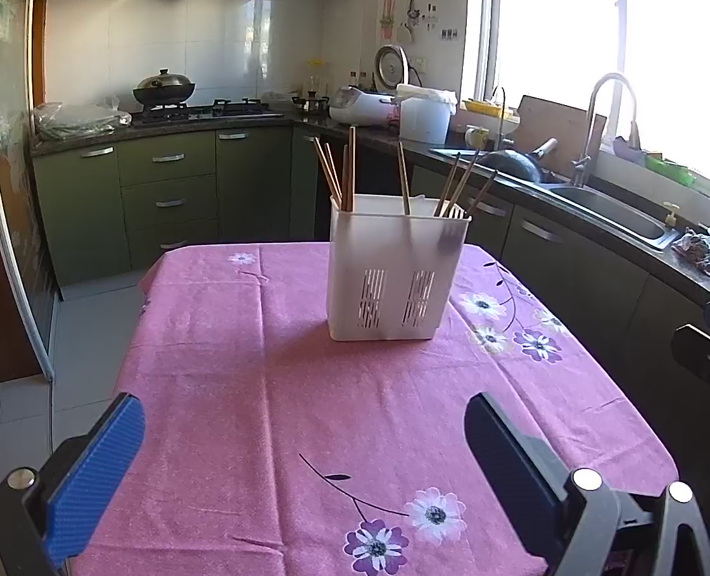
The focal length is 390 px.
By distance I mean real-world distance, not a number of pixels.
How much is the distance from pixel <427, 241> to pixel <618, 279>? About 63 cm.
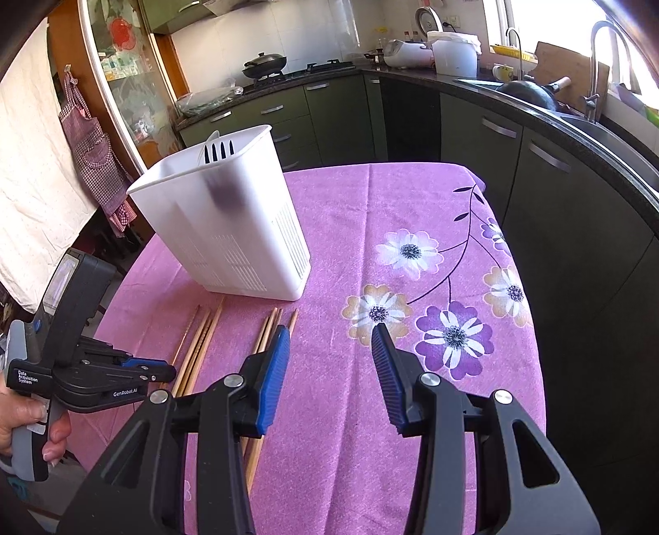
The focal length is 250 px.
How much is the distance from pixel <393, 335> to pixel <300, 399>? About 9 cm.
